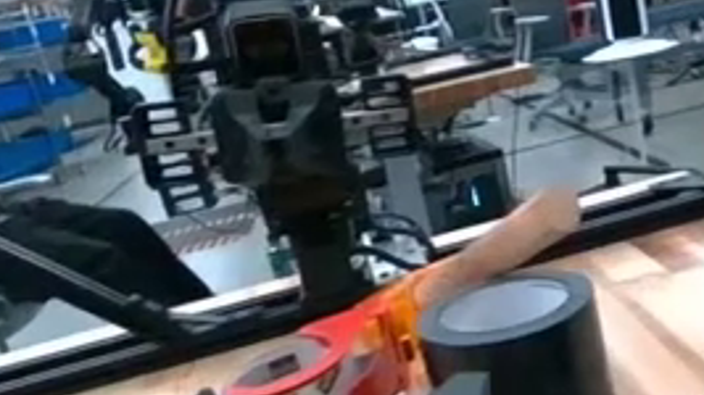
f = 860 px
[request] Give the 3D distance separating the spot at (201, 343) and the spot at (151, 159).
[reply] approx. 224 mm
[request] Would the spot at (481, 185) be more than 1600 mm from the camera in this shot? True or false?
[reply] true
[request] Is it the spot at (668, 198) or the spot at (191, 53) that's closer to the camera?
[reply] the spot at (191, 53)
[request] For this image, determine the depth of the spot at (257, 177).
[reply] approx. 568 mm
